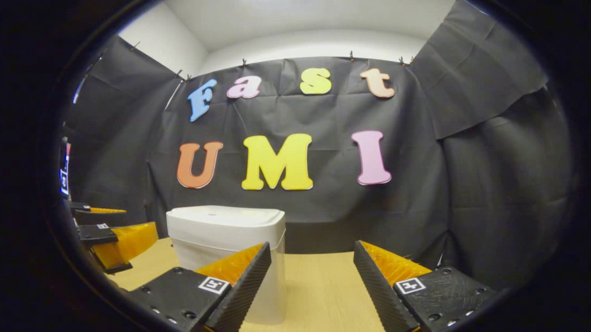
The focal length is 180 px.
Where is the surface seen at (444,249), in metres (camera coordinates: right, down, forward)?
(0.752, 0.491, 0.521)

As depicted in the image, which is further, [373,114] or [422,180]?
[373,114]

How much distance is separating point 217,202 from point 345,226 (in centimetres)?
64.3

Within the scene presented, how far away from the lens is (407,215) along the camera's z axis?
64.5cm

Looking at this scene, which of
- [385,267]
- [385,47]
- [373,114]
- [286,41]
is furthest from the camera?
[286,41]

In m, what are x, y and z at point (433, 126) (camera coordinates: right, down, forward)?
(0.691, -0.237, 0.638)

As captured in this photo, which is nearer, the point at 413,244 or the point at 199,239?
the point at 199,239

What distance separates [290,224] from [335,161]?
394 millimetres

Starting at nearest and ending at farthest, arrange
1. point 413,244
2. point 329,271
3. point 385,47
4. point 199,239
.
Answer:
point 199,239 → point 329,271 → point 413,244 → point 385,47

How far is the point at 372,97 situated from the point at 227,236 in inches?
37.43

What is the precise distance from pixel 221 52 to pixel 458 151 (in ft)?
7.934

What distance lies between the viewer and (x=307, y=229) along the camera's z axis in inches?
28.35

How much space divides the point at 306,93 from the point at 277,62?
0.434 m

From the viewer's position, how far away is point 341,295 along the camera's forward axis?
0.328 metres

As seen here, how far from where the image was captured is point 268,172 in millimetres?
818

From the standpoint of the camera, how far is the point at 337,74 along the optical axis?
2.935 feet

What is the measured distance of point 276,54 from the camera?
1.183 m

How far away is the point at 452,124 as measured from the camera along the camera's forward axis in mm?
499

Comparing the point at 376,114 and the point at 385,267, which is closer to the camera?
the point at 385,267

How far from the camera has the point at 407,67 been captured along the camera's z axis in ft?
2.449

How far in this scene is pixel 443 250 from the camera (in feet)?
1.717

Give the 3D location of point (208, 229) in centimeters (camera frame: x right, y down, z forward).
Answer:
(-12.9, 10.1, 21.0)

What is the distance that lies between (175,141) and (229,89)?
21.12 inches
